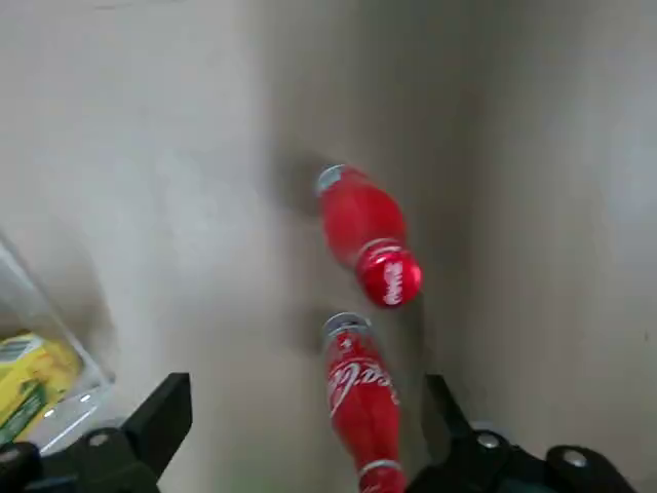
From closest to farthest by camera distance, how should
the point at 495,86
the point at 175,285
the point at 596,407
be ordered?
1. the point at 495,86
2. the point at 175,285
3. the point at 596,407

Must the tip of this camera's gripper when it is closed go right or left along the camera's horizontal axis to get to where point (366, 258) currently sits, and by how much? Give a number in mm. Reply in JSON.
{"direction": "right", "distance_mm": 26}

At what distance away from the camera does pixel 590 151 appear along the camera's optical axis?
354mm

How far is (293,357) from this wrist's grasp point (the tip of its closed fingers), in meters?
0.257

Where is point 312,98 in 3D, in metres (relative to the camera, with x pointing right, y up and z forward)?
(-0.014, 0.124, 0.320)

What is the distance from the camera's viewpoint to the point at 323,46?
30.8 centimetres

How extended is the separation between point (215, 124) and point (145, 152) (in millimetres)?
62

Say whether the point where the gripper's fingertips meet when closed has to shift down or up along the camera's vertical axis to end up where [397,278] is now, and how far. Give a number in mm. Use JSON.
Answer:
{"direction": "up", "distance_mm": 39}

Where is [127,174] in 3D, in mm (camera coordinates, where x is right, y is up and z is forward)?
(-168, 65, 329)

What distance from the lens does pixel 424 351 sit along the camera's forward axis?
0.415m

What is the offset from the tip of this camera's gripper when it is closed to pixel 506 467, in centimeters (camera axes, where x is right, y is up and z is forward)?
(4.7, 0.3, -6.8)

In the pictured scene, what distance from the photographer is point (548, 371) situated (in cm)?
43.9

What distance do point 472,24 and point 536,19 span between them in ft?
0.169

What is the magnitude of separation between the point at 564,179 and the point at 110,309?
437mm

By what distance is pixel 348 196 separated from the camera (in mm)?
258

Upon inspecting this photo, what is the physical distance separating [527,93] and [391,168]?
0.128m

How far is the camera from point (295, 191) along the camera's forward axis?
1.134 ft

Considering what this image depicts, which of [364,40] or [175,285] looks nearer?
[364,40]

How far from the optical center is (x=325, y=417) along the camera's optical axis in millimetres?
436

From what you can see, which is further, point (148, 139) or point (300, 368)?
point (300, 368)

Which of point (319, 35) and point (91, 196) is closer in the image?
point (319, 35)

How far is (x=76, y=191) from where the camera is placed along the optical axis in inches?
13.02

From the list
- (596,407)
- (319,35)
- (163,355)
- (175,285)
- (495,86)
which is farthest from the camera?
(596,407)

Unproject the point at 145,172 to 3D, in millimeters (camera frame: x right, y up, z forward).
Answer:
(-154, 67, 330)

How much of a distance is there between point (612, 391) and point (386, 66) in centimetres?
44.2

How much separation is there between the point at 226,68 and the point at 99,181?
14.1cm

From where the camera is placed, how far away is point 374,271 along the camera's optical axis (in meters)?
0.182
